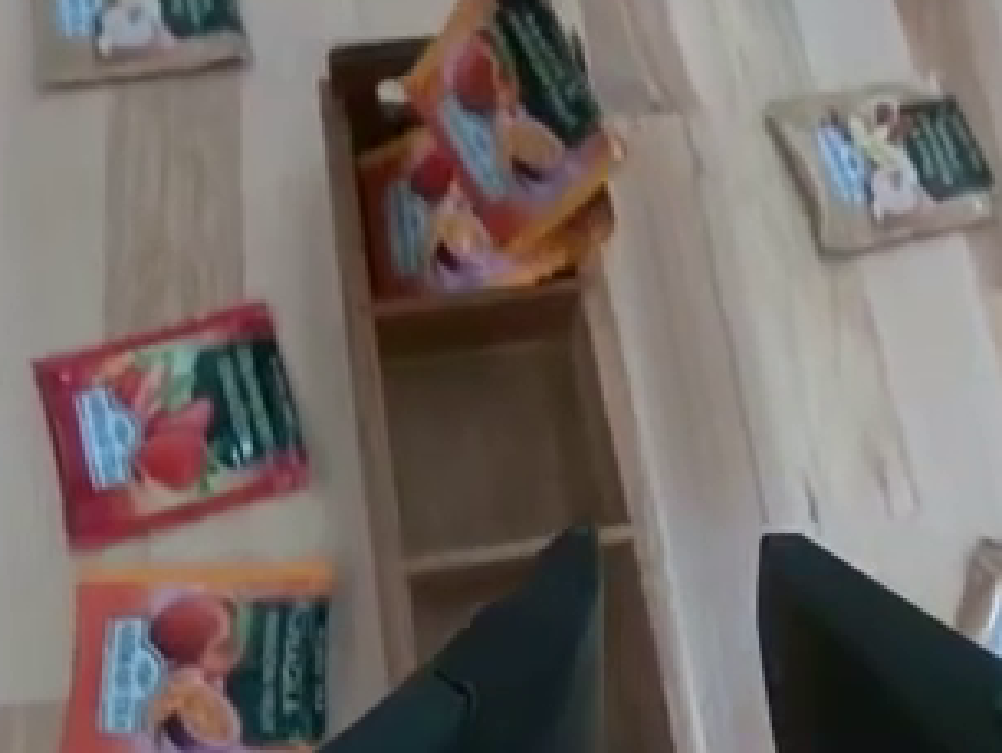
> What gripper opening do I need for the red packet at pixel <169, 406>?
7.4 centimetres.
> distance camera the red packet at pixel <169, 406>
34.2 centimetres.
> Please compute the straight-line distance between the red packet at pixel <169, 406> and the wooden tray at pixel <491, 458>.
10.5 centimetres.
